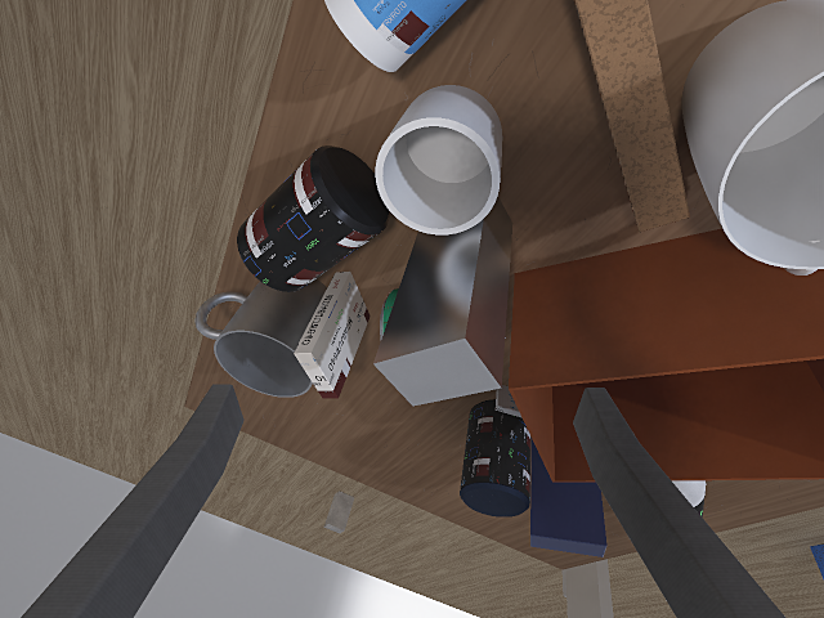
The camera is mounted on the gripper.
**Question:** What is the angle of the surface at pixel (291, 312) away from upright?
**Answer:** 1°

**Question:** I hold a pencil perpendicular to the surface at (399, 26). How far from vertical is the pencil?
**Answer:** 29°

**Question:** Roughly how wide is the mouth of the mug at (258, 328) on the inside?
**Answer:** 9 cm

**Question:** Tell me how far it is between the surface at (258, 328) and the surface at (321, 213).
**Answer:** 14 cm

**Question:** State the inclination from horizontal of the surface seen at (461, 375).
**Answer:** 0°

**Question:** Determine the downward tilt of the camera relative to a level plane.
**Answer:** 45°

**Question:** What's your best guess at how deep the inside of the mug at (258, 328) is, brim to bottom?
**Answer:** 9 cm

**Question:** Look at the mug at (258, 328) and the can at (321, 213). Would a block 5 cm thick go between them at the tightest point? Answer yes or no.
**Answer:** no

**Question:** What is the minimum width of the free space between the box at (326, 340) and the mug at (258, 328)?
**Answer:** 1 cm

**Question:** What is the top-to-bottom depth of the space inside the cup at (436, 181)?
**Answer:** 6 cm

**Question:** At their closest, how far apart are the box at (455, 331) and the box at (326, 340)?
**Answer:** 10 cm

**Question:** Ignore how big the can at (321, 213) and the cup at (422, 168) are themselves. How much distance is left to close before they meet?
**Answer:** 2 cm

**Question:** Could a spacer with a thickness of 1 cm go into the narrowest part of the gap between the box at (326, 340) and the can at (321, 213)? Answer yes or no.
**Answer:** yes

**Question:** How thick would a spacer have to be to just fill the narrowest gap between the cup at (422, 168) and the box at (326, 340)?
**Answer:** 12 cm

